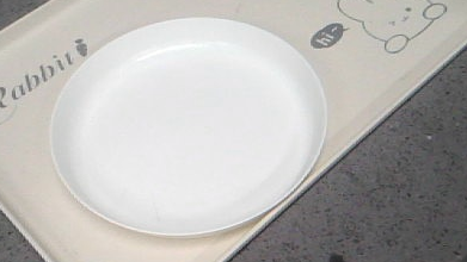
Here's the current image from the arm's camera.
The round white plate less wide than 13 cm?
A: Yes
B: No
B
Let me know the depth of the round white plate.
A: 111.5 cm
B: 40.4 cm
C: 67.2 cm
D: 185.2 cm
B
